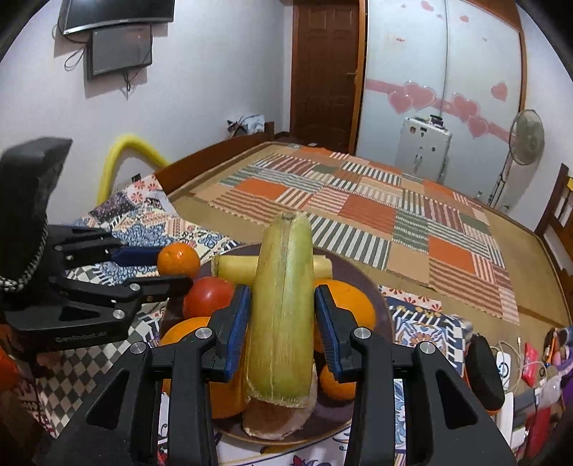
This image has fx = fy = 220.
depth excess of the point at x=219, y=105 over the point at x=444, y=296: 1.2 m
the point at x=162, y=138 depth: 1.2 m
distance between the point at x=378, y=152 and the point at x=422, y=172: 0.5 m
the point at x=295, y=203 camera depth: 0.7 m
nearer of the point at x=336, y=301 and the point at x=378, y=152: the point at x=336, y=301
the point at x=422, y=172 camera depth: 1.3 m
